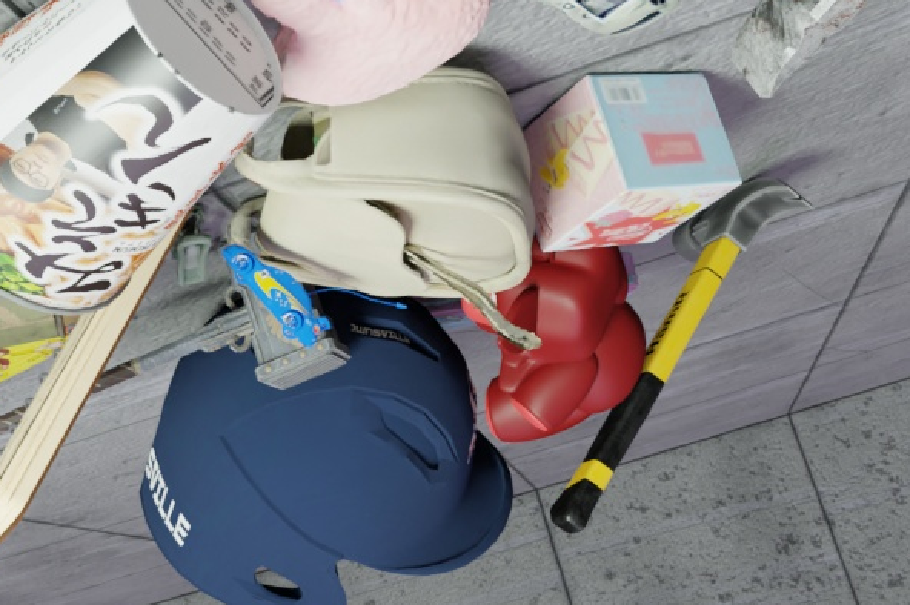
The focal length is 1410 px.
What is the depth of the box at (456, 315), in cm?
114.8
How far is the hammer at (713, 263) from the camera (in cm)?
104.7
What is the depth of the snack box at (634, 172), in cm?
86.7
